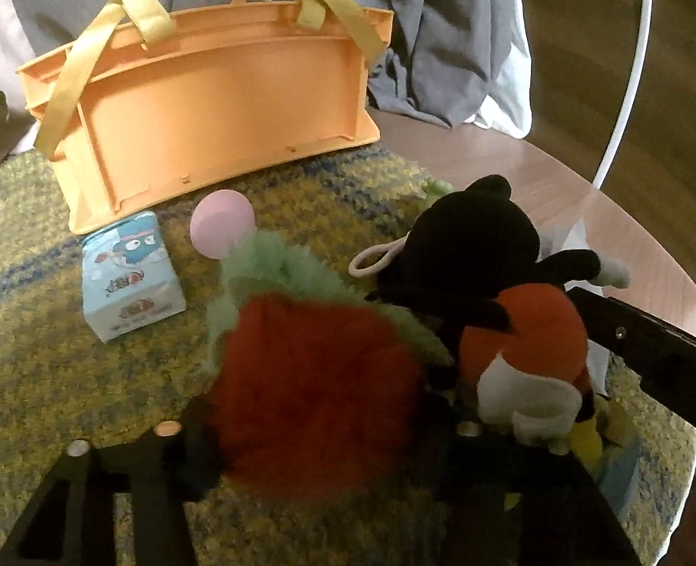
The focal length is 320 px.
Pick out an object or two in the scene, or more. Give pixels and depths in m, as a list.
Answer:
- mouse plush (478, 252): 0.114 m
- fuzzy red strawberry plush (321, 374): 0.081 m

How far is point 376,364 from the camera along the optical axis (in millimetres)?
84

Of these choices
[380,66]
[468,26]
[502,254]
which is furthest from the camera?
[380,66]

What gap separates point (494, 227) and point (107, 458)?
0.490 ft

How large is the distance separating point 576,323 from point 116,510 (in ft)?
0.579

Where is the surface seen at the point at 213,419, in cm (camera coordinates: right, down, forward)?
(-3.6, 3.8, 7.8)

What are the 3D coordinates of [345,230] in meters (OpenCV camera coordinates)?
(-0.001, -0.034, 0.210)

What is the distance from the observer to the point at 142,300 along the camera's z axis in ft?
0.429

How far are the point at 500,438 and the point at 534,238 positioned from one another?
3.14 inches

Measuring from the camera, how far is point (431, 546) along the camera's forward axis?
90 mm

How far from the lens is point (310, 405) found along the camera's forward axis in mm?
79

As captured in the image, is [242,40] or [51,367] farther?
[242,40]

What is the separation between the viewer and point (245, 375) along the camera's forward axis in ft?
0.262

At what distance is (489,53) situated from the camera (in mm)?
329

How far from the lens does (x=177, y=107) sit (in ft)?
0.573

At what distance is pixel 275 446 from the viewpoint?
76 millimetres

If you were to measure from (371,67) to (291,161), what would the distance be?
116 millimetres

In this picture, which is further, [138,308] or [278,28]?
[278,28]
